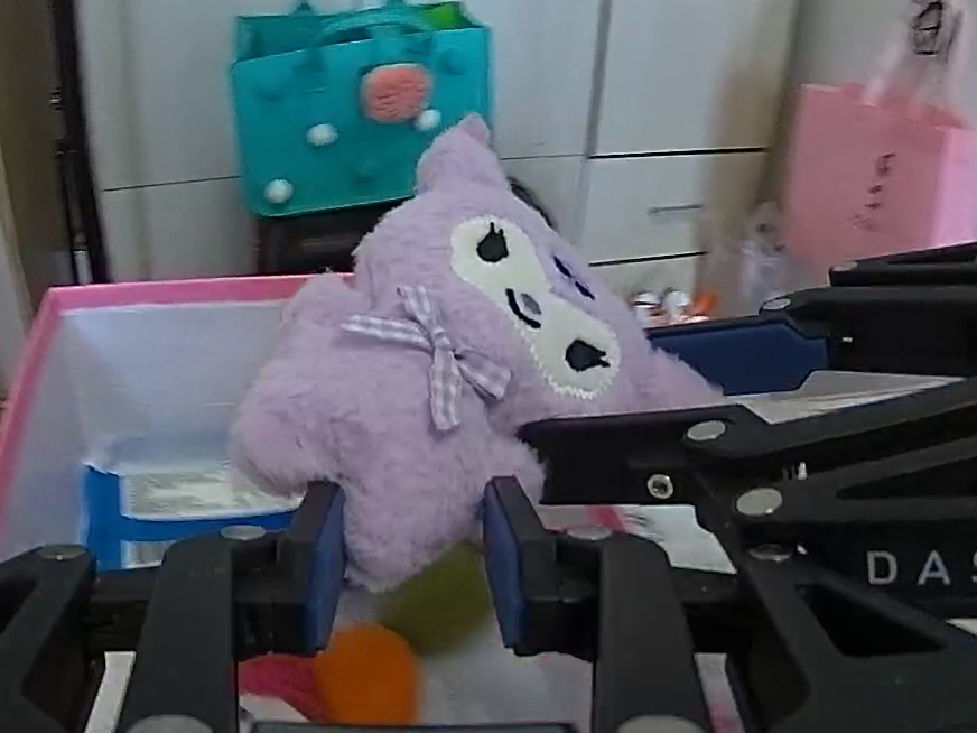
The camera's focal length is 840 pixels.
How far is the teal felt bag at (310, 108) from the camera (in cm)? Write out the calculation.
Actual span: about 27.1 cm
Opposite edges: (243, 182), (407, 3)
Apparent span = sqrt((407 - 243)^2 + (182 - 3)^2) = 243 px
Distance from the camera = focal length * actual span / apparent span = 840 * 27.1 / 243 = 93.7 cm
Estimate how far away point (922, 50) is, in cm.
87.8
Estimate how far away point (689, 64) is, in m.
1.180
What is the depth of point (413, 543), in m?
0.150
